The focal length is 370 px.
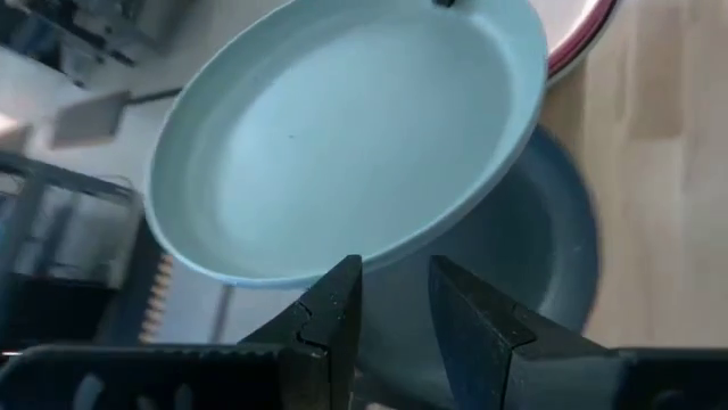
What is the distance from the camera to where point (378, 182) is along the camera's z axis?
0.15 metres

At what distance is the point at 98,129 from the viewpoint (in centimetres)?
321.1

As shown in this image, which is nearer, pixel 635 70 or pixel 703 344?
pixel 703 344

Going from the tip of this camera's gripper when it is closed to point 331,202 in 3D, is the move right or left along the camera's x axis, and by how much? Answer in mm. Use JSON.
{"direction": "left", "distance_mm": 25}

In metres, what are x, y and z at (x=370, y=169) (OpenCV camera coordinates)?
(0.002, -0.017, 0.159)

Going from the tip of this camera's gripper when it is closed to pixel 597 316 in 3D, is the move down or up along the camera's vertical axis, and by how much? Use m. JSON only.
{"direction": "down", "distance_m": 0.079}

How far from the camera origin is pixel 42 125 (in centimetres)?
361.0

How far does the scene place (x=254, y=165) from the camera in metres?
0.19

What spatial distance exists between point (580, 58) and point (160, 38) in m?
3.65

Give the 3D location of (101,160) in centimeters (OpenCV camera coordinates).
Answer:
(-216.9, -39.5, 299.0)

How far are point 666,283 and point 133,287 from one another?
8.532 ft

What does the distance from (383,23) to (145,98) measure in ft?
10.84

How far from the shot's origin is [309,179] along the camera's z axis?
0.555 feet

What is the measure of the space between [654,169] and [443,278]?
1.176 ft

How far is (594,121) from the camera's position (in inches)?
14.99

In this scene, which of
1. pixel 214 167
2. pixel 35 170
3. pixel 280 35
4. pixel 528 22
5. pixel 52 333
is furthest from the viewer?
pixel 35 170

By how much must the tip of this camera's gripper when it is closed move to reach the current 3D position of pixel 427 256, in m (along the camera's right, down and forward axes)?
(0.032, 0.014, 0.144)

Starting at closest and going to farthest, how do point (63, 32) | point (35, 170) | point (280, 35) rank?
1. point (280, 35)
2. point (35, 170)
3. point (63, 32)

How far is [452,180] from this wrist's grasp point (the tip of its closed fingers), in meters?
0.05

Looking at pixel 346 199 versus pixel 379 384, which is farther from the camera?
pixel 379 384

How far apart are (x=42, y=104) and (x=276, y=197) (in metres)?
4.63

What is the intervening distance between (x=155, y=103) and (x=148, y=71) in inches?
18.10

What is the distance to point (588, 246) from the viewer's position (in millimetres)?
189

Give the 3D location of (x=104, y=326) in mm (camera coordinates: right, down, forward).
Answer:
(-1649, 742, 2292)

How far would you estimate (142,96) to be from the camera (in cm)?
293.1

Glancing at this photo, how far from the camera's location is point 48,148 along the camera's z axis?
371.2 cm
